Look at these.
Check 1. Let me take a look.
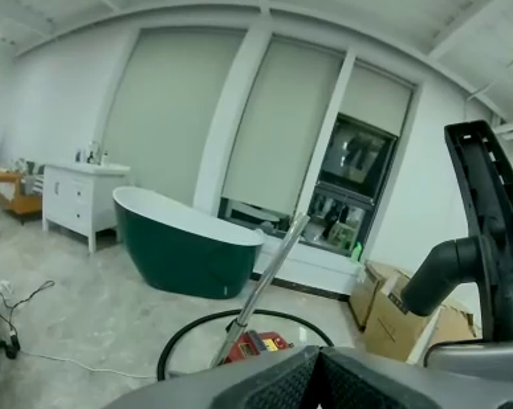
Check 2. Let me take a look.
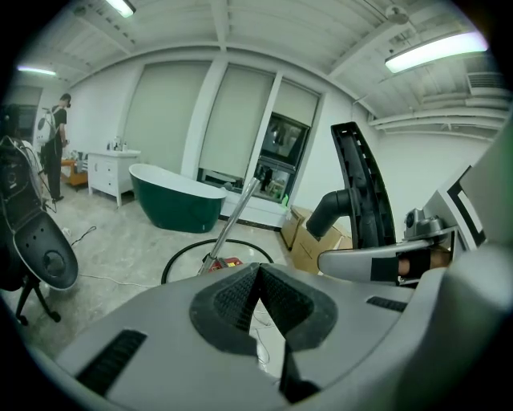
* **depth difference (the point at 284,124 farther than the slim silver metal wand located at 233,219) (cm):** 137
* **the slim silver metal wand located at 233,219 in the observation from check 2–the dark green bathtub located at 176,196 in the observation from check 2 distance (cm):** 101
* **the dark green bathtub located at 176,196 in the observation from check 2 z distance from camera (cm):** 110
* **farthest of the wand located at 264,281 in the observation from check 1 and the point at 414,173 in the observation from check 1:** point at 414,173 in the observation from check 1
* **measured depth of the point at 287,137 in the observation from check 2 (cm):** 187
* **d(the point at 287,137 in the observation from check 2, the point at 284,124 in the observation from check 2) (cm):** 22
